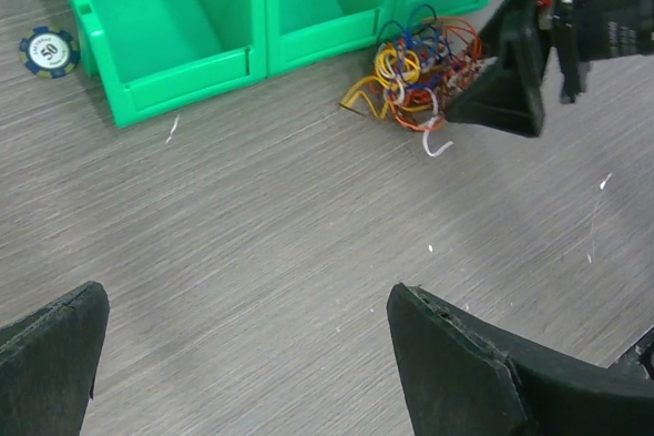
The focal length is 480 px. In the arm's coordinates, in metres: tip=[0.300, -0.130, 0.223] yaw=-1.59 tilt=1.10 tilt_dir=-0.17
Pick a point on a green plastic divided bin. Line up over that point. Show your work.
Green plastic divided bin: at (330, 3)
Spot straight below the gripper: (176, 317)
Gap right in the image ≈ 0.128 m
Gap up in the image ≈ 0.279 m
Image right, in the arm's axes = (cos(yaw), sin(yaw)) = (cos(-1.59), sin(-1.59)) = (-0.019, -1.000)
Image up, in the arm's axes = (-sin(yaw), cos(yaw)) = (1.000, -0.019)
Move = gap right · image right + gap up · image up = 0.128 · (-0.019, -1.000) + 0.279 · (1.000, -0.019) = (0.277, -0.133) m
Goal = tip + move = (0.300, -0.130) + (0.277, -0.133) = (0.577, -0.263) m
Distance to move = √(0.277² + (-0.133)²) = 0.307 m
Lined up before the move (within 0.02 m)? 0.307 ≥ 0.02, so no
